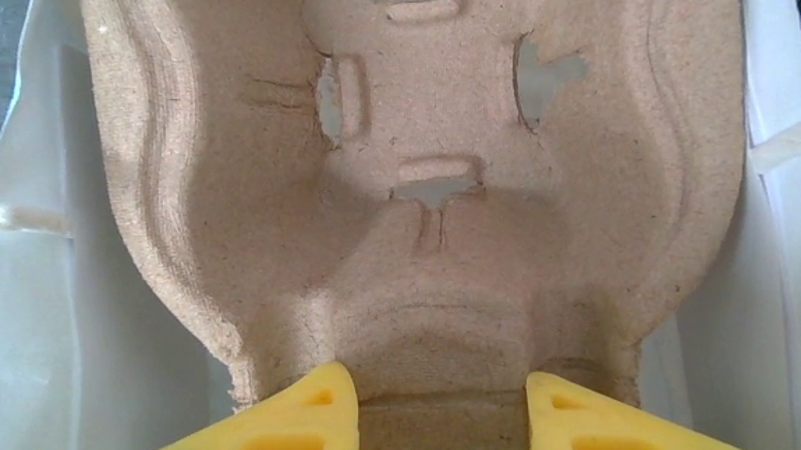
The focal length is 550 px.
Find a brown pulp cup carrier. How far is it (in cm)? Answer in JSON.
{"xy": [415, 116], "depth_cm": 11.9}
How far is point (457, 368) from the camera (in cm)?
8.5
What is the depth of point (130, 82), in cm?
8.4
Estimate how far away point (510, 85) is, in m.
0.12
